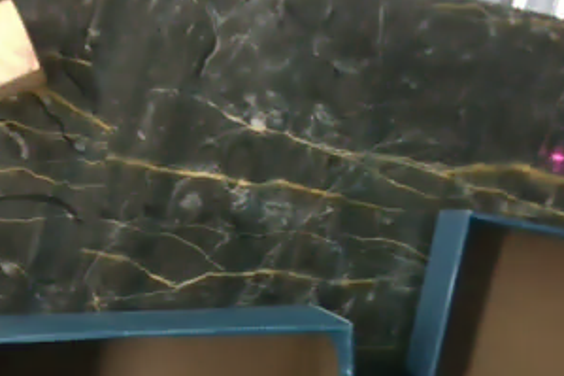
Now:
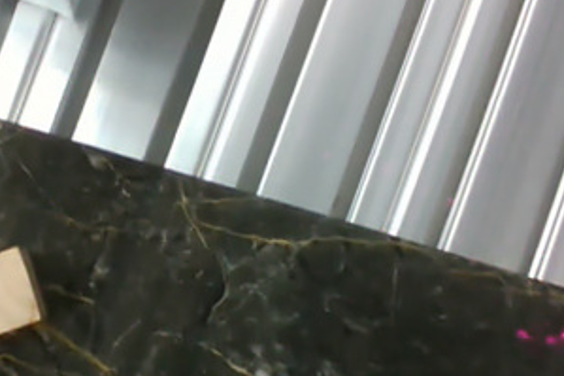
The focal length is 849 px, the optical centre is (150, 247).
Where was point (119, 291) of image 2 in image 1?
[114, 53]
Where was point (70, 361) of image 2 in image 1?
[72, 123]
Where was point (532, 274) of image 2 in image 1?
[515, 4]
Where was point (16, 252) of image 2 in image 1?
[9, 3]
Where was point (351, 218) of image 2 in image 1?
out of view
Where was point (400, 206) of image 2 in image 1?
out of view
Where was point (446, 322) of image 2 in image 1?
[432, 57]
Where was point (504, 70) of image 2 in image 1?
out of view
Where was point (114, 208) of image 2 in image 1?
out of view
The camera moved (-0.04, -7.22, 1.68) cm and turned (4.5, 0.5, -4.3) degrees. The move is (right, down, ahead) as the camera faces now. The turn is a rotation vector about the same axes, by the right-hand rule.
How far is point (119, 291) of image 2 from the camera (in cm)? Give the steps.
Same point in image 1: (114, 53)
Lens distortion: small
With the camera's turn undone = (114, 53) rotated by (-4.5, -0.5, 4.3) degrees = (119, 120)
Disparity in y = 120 - 291 = -171 px
Pixels from centre = 120 - 247 = -127 px
Depth = (focal length · move down - pixels from centre · move ahead) / disparity = (849 · (-7.22) - (-127) · 1.68) / (-171) = (-6129.78 - (-213.36)) / (-171) = -5916.42 / (-171) = 34.6 cm
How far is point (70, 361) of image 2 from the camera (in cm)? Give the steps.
Same point in image 1: (72, 123)
Lens distortion: small
With the camera's turn undone = (72, 123) rotated by (-4.5, -0.5, 4.3) degrees = (72, 185)
Disparity in y = 185 - 361 = -176 px
Pixels from centre = 185 - 247 = -62 px
Depth = (focal length · move down - pixels from centre · move ahead) / disparity = (849 · (-7.22) - (-62) · 1.68) / (-176) = (-6129.78 - (-104.16)) / (-176) = -6025.62 / (-176) = 34.2 cm
